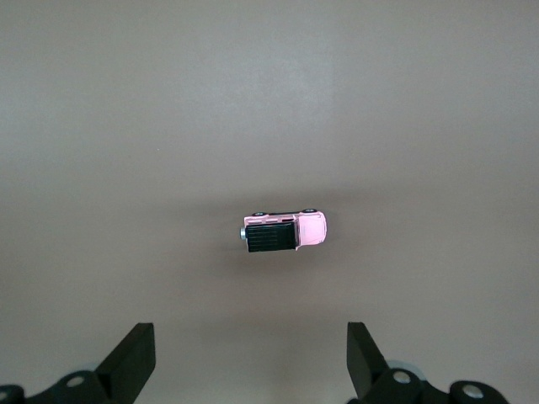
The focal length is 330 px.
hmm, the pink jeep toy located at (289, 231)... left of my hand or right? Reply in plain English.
Right, judging by the image.
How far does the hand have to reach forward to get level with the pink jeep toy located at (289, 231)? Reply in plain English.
Roughly 28 centimetres ahead of the tips.
